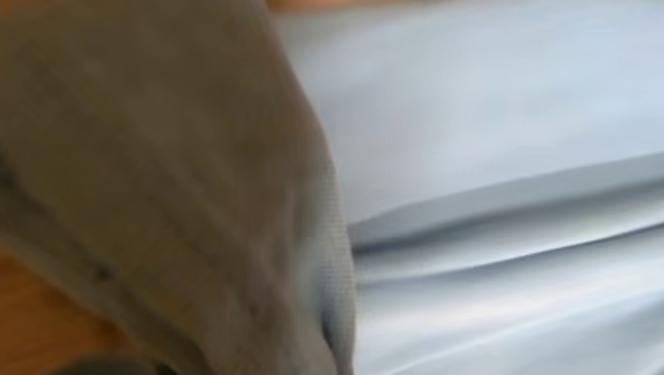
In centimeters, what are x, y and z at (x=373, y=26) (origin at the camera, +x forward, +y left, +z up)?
(16.2, -1.3, 4.9)

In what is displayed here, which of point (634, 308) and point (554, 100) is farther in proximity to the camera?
point (634, 308)

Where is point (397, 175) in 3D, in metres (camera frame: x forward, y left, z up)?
(0.179, -0.022, 0.004)

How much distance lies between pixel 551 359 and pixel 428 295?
63mm

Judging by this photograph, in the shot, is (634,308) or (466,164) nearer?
(466,164)

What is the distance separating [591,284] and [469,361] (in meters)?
0.056

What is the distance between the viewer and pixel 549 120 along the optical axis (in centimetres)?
17.8

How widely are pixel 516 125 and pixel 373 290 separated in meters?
0.076

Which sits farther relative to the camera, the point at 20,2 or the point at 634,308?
the point at 634,308

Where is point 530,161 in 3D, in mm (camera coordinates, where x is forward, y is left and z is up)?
(182, -69, 9)

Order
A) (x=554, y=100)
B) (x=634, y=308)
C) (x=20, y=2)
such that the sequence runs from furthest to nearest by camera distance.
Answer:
(x=634, y=308), (x=554, y=100), (x=20, y=2)

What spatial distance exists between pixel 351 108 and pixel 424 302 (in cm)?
7.8

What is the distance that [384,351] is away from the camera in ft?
0.649

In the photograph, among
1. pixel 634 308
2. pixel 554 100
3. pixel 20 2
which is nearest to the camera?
pixel 20 2

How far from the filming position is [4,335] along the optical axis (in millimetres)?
182

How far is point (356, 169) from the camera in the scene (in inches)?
6.96

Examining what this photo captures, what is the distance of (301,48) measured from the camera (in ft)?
0.532

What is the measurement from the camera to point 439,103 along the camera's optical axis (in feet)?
0.565

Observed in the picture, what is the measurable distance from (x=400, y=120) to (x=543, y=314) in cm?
9.8

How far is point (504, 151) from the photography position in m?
0.180

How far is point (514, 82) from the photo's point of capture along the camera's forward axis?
0.173m

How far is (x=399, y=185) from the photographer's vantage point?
18.0 cm

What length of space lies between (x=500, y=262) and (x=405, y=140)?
0.061m
